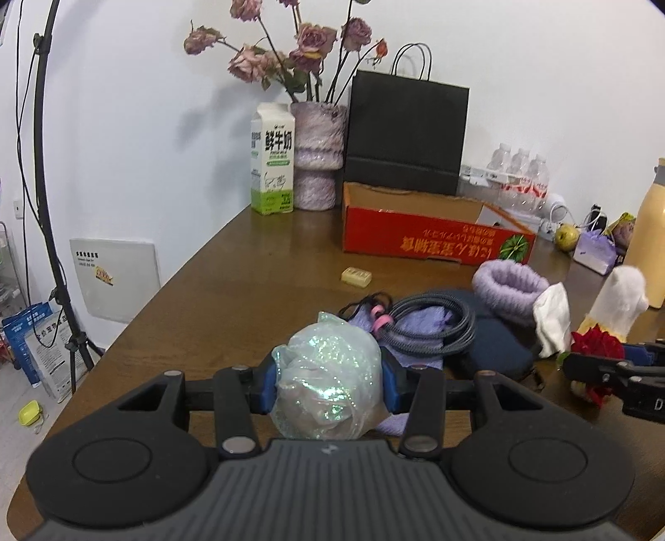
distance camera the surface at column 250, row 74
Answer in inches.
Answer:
18.1in
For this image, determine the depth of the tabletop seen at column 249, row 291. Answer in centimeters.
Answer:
34.4cm
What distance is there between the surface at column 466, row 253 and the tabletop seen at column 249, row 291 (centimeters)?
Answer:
33.0cm
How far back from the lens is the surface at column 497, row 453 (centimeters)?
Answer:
5.0cm
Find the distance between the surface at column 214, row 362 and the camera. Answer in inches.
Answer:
9.2in
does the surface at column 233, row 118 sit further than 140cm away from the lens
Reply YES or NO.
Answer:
NO
